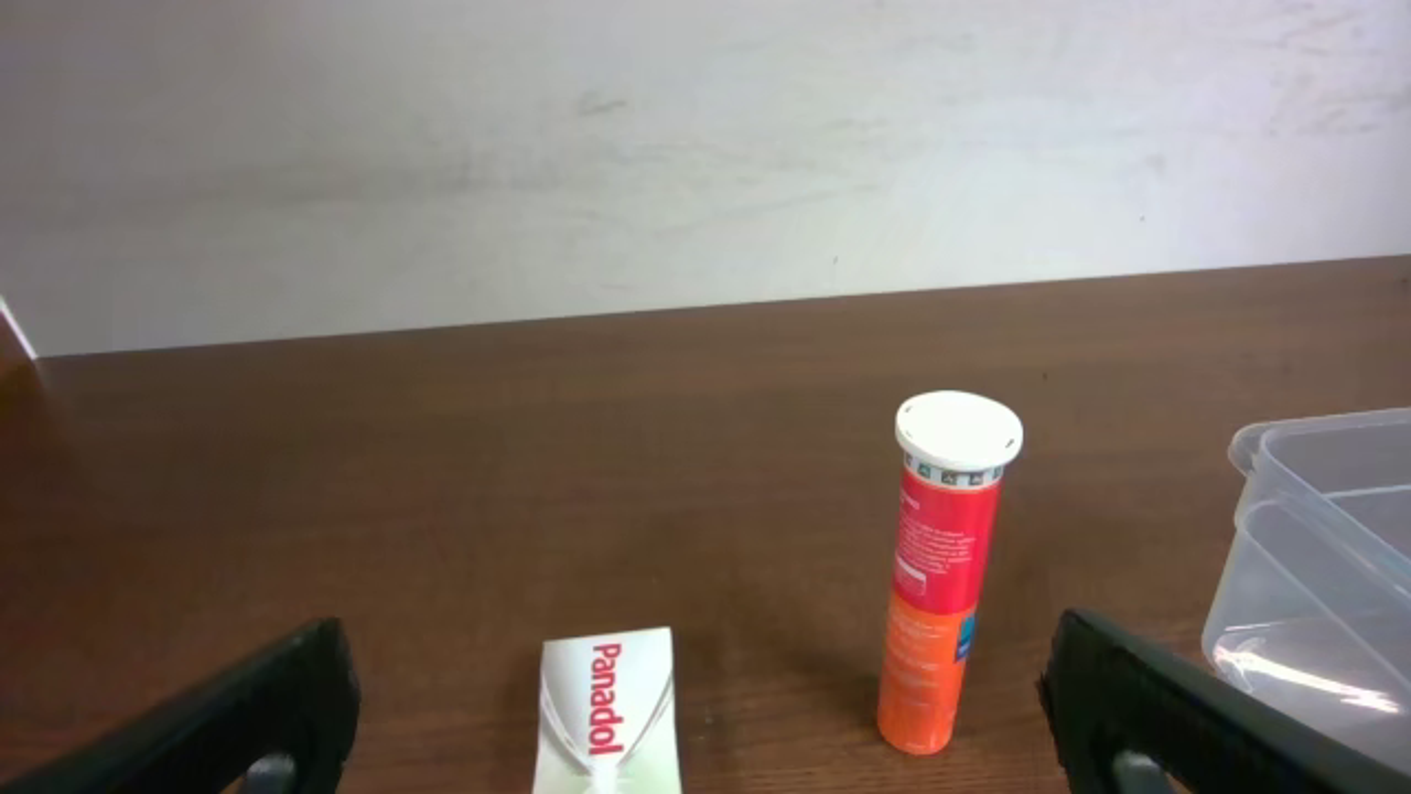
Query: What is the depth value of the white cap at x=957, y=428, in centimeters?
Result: 20.0 cm
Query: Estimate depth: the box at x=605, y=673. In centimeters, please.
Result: 26.2 cm
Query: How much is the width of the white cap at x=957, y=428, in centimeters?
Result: 3.5 cm
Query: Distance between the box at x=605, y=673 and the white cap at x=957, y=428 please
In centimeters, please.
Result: 15.4 cm
